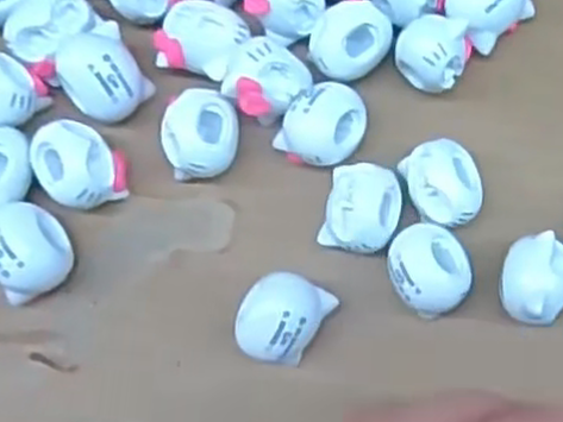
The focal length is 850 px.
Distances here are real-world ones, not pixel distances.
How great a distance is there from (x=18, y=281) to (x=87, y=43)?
0.232 feet

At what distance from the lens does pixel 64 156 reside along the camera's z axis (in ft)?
0.861

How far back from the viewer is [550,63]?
26.1cm

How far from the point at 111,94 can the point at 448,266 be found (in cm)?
11.0

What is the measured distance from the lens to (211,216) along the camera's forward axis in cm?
27.2

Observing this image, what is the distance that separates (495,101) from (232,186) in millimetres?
85

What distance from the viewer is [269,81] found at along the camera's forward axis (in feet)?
0.847

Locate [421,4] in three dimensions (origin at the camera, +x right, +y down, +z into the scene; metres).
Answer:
(0.043, -0.063, 0.259)

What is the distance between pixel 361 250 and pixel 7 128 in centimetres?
10.9

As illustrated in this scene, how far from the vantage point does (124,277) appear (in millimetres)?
273

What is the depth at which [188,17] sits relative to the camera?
26.9 centimetres

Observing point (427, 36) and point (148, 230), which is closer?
point (427, 36)

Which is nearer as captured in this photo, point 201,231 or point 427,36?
point 427,36

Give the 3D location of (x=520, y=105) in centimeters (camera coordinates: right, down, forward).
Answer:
(7.5, -3.4, 26.2)

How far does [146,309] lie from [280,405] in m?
0.049

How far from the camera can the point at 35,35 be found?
0.276 m

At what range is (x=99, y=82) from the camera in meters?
0.267

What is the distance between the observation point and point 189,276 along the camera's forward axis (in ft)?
0.883

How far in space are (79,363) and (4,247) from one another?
39 millimetres

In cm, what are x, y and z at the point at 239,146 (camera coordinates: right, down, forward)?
(-1.1, -1.9, 27.1)
